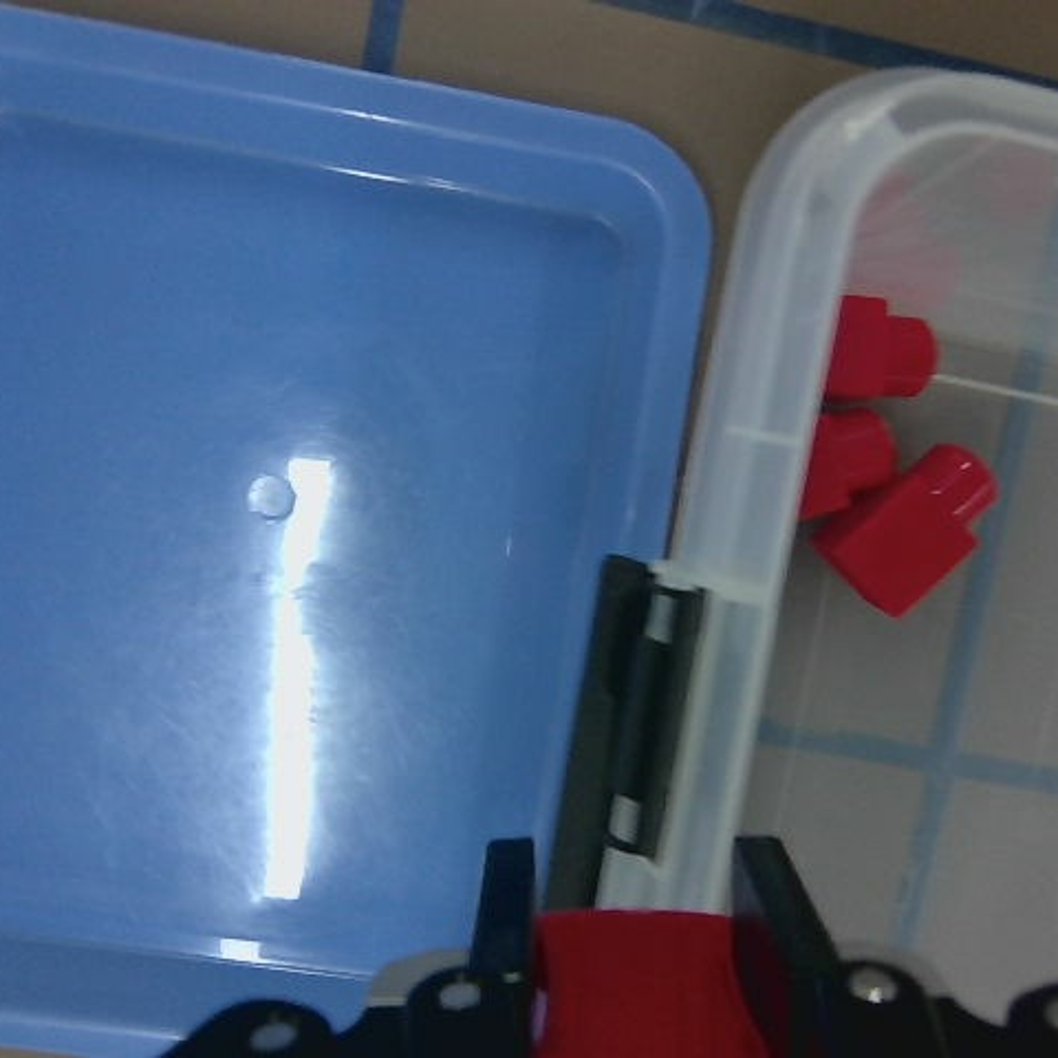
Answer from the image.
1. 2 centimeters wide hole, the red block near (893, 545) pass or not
no
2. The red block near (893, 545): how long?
59 millimeters
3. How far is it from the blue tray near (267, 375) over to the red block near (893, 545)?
211 millimeters
